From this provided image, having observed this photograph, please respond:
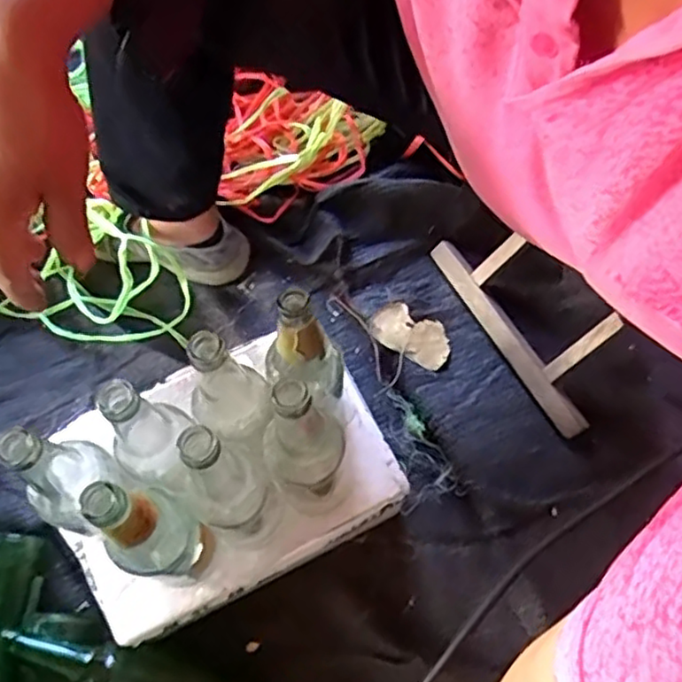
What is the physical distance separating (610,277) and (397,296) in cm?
58.1

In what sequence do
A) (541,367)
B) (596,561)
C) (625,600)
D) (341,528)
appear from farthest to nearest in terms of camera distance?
(541,367) → (596,561) → (341,528) → (625,600)

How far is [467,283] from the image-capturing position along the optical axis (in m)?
0.86

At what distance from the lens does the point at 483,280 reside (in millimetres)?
850

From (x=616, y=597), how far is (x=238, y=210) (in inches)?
30.43

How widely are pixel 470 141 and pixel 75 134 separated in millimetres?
221

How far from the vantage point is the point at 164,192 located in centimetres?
71.1

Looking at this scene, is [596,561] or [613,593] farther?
[596,561]

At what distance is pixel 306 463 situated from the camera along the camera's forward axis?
51.8cm

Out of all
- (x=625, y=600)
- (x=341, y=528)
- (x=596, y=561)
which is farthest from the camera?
(x=596, y=561)

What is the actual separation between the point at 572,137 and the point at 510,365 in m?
0.55

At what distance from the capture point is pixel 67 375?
2.805 feet

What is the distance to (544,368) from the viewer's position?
79.8cm

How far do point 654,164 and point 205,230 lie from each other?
2.250ft

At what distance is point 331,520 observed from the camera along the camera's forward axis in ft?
2.15

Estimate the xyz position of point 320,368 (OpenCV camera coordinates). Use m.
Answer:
(-0.017, 0.023, 0.551)

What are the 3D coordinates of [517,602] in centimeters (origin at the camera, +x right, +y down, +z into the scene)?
(19.1, 28.3, 71.6)

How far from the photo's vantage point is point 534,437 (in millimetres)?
788

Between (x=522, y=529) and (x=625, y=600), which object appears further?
(x=522, y=529)

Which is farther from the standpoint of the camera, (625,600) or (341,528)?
(341,528)

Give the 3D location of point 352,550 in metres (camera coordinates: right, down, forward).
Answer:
(0.014, 0.241, 0.761)

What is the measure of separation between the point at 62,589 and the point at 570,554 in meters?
0.56

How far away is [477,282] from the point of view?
85.2 cm
